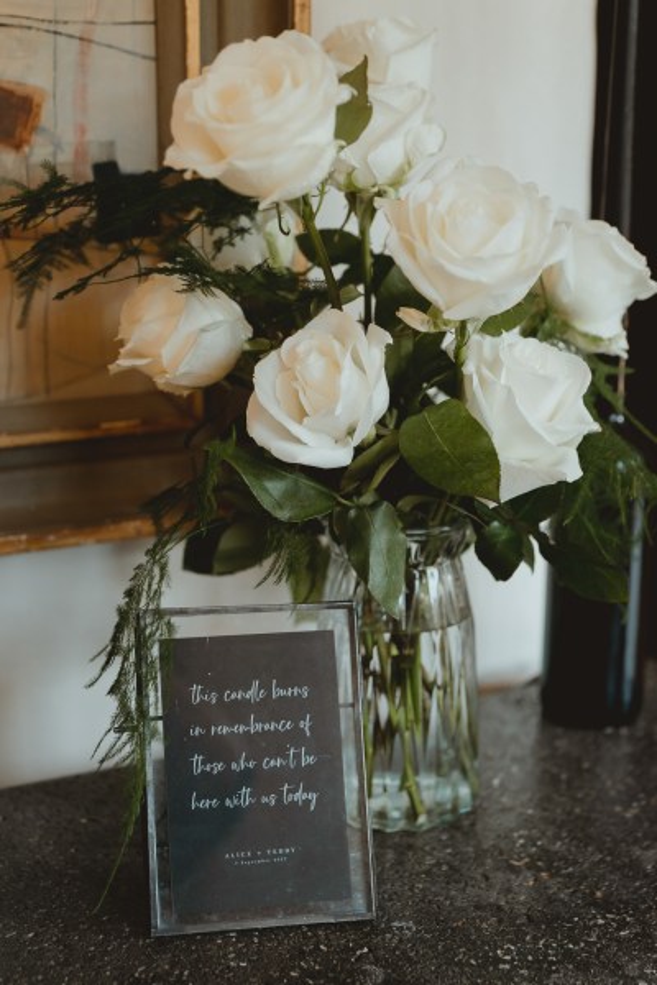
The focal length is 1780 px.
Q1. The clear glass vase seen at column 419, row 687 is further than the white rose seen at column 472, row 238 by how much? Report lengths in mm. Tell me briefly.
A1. Roughly 166 mm farther from the camera.

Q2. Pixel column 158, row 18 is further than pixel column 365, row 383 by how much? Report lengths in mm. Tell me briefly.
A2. Roughly 161 mm farther from the camera.

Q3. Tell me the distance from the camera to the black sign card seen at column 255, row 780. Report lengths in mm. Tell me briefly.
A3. Approximately 950 mm.

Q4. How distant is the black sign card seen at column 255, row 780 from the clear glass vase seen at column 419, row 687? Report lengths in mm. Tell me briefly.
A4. Around 139 mm, point to point.

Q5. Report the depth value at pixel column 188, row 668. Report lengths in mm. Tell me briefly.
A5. 947 mm from the camera.

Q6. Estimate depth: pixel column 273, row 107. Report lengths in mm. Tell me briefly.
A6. About 870 mm from the camera.

